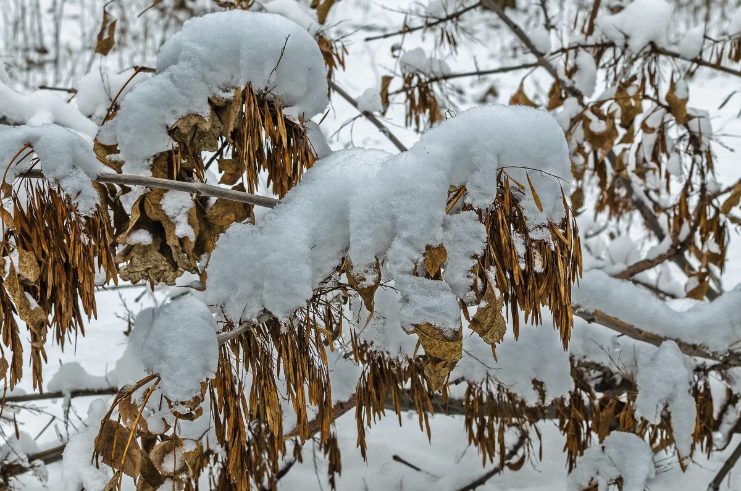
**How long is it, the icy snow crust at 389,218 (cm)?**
Maybe 36.9 cm.

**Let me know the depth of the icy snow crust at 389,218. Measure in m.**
Approximately 0.825 m.

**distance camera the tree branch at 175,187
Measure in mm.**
Around 881 mm.

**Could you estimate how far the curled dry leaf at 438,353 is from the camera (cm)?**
It's roughly 79.6 cm from the lens.

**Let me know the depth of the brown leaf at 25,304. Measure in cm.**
84.4 cm.

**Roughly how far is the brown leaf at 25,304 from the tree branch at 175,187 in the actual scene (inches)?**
I'd say 7.1 in.

